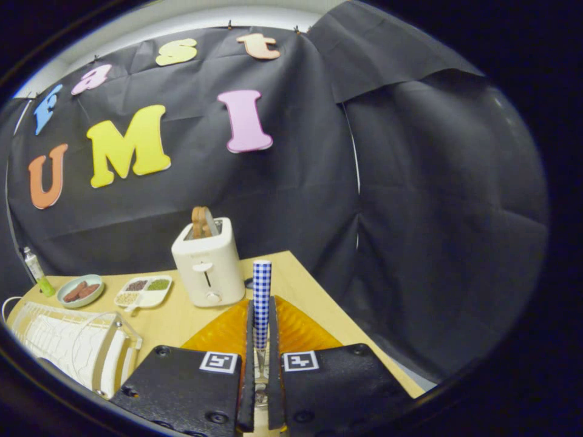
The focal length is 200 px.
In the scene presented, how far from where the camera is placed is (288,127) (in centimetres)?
67.3

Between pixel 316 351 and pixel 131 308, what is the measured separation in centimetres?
46.7

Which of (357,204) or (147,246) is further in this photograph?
(357,204)

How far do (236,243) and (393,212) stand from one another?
58.1cm

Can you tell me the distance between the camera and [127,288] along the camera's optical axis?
363 millimetres

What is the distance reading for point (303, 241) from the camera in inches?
30.60

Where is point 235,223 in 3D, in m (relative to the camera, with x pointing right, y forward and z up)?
(-0.197, 0.670, -0.021)

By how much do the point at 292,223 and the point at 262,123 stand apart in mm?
450

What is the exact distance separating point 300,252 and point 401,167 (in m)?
0.533

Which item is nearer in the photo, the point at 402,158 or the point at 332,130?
the point at 402,158

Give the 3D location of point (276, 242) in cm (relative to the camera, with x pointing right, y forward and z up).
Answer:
(-5.8, 73.9, -10.4)

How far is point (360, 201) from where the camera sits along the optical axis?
79.6 centimetres

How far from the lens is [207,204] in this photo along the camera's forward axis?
619mm

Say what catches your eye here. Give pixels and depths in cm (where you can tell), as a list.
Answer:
- spoon (262, 291): 12.1 cm
- white toaster (208, 264): 31.9 cm
- divided white dish (144, 291): 36.7 cm
- white wire dish rack (68, 346)
- orange ribbed plate (300, 331)
- small bottle (35, 270)

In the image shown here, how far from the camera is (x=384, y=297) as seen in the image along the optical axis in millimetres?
697

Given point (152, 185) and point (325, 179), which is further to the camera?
point (325, 179)

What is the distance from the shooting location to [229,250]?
34.9 cm

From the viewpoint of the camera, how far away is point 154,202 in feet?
1.780
